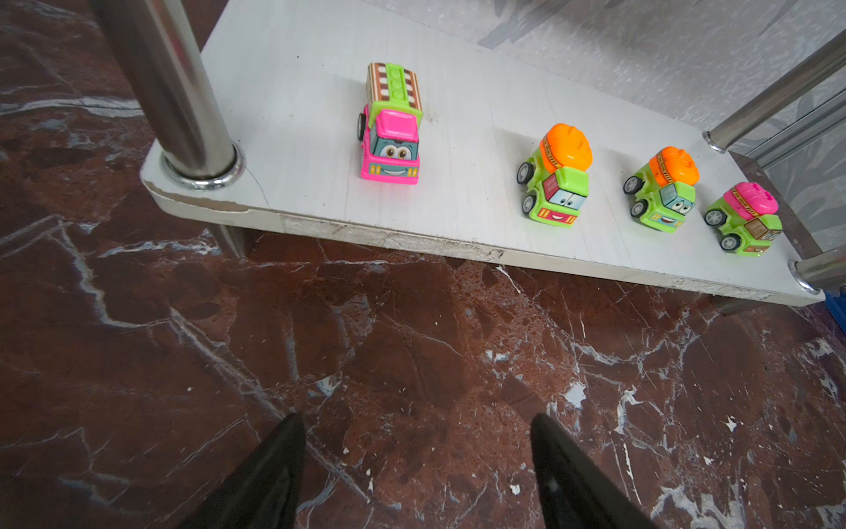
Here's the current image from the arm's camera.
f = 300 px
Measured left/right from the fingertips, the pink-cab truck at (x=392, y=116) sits 1.2 cm to the left.
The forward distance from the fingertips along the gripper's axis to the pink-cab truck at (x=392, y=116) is 9.0 cm.
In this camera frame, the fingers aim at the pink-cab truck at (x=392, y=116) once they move up.
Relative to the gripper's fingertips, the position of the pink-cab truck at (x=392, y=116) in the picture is higher.
